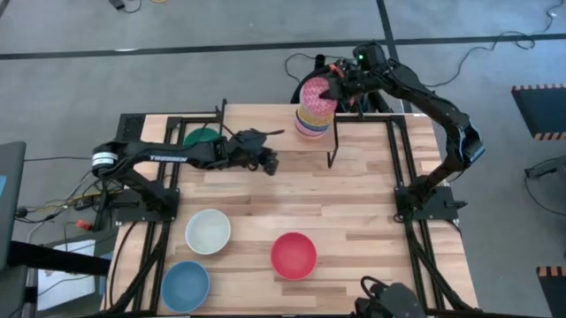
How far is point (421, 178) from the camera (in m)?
0.911
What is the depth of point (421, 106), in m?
0.701
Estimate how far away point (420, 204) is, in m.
0.925
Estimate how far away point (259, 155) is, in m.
0.884
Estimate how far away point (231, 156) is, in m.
0.799
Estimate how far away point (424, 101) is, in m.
0.684
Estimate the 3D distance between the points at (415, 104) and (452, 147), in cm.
13.8
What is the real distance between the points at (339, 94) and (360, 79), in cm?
8.0
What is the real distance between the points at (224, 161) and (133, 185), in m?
0.275
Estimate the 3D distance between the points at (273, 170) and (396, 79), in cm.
42.0
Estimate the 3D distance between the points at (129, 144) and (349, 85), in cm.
60.6
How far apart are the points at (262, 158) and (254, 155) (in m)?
0.029
